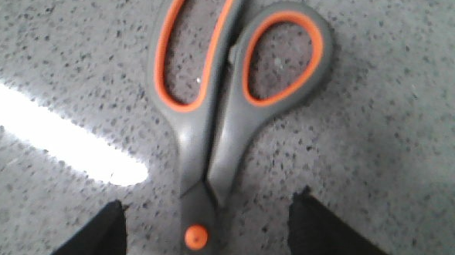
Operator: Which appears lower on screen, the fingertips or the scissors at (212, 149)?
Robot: the fingertips
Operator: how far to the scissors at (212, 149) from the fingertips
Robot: roughly 54 mm
